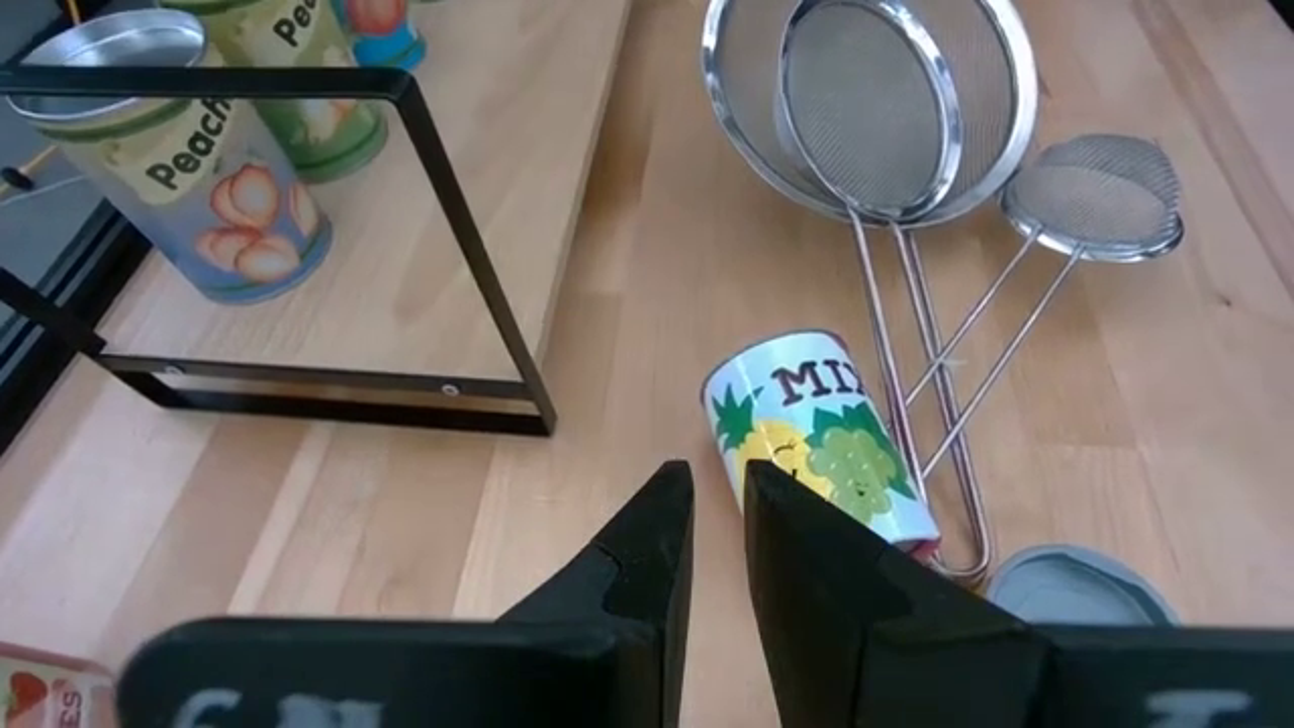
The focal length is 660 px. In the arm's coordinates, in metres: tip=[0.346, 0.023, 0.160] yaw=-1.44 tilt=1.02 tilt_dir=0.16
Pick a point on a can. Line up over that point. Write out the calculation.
Can: at (827, 449)
Spot straight below the gripper: (701, 702)
Error right in the picture: about 0.045 m
Error up in the picture: about 0.065 m
Picture right, in the arm's axes = (cos(yaw), sin(yaw)) = (cos(-1.44), sin(-1.44)) = (0.130, -0.991)
Picture up, in the arm's axes = (-sin(yaw), cos(yaw)) = (0.991, 0.130)
Move = error right * picture right + error up * picture up = 0.045 * (0.130, -0.991) + 0.065 * (0.991, 0.130) = (0.070, -0.036) m
Target = tip + move = (0.346, 0.023) + (0.070, -0.036) = (0.416, -0.013) m
Distance to move = sqrt(0.070^2 + (-0.036)^2) = 0.079 m
Lined up to begin with (within 0.02 m)? 0.079 >= 0.02, so no
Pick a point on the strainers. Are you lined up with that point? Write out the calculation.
Strainers: at (872, 102)
Spot straight below the gripper: (701, 702)
Error right in the picture: about 0.097 m
Error up in the picture: about 0.261 m
Picture right, in the arm's axes = (cos(yaw), sin(yaw)) = (cos(-1.44), sin(-1.44)) = (0.130, -0.991)
Picture up, in the arm's axes = (-sin(yaw), cos(yaw)) = (0.991, 0.130)
Move = error right * picture right + error up * picture up = 0.097 * (0.130, -0.991) + 0.261 * (0.991, 0.130) = (0.271, -0.062) m
Target = tip + move = (0.346, 0.023) + (0.271, -0.062) = (0.617, -0.039) m
Distance to move = sqrt(0.271^2 + (-0.062)^2) = 0.278 m
Lined up (within 0.02 m)? 0.278 >= 0.02, so no
